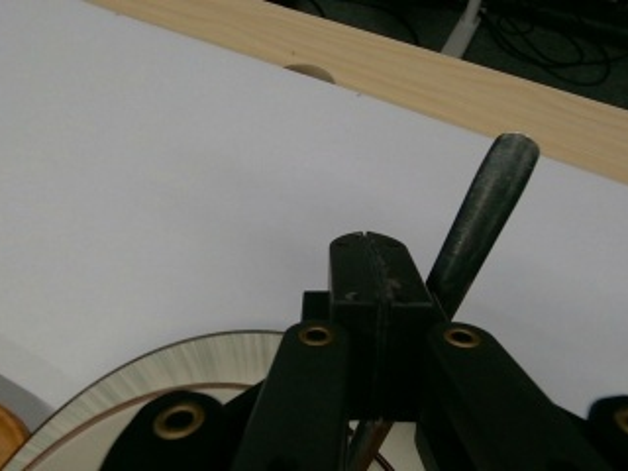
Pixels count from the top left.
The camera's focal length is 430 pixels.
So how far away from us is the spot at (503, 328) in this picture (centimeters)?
Roughly 20 cm
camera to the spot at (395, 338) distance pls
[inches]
Roughly 3 in
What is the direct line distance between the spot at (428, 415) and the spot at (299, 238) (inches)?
Roughly 6 in
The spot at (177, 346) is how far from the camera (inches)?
Roughly 6 in
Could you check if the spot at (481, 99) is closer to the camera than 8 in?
Nope
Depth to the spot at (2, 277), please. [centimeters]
Roughly 21 cm
